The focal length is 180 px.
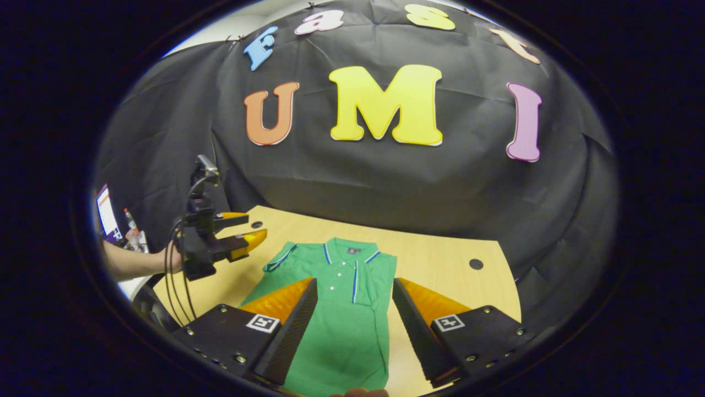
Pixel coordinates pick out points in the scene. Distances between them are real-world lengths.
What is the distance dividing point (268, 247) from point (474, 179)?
72.1 cm

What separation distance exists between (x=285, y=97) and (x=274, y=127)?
0.469 feet

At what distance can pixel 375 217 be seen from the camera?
25.15 inches

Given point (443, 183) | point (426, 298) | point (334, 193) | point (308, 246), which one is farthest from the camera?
point (334, 193)

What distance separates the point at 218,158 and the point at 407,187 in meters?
0.916

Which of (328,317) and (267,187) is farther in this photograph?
(267,187)

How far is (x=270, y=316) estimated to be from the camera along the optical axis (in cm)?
7.8

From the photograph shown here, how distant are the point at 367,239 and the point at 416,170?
0.307m

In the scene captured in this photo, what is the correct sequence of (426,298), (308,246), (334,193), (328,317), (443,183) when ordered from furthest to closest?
1. (334,193)
2. (308,246)
3. (443,183)
4. (328,317)
5. (426,298)

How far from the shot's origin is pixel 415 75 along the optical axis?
375mm

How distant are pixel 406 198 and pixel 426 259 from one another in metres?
0.232

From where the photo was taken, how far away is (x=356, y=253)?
1.737 ft

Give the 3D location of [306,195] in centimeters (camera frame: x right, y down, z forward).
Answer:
(-18.4, -3.7, 68.2)

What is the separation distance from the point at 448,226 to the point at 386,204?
248 mm

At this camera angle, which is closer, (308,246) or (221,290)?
(221,290)

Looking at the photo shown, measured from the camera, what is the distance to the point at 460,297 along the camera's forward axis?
1.090 ft

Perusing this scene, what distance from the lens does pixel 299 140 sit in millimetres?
585

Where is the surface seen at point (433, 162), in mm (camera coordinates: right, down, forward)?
(241, -138, 475)

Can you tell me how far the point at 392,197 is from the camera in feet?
1.878

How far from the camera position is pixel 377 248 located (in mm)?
542

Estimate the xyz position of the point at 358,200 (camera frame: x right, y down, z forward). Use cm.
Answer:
(1.9, -1.1, 62.2)

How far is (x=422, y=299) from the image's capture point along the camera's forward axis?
10.0 cm

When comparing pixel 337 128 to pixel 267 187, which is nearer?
pixel 337 128
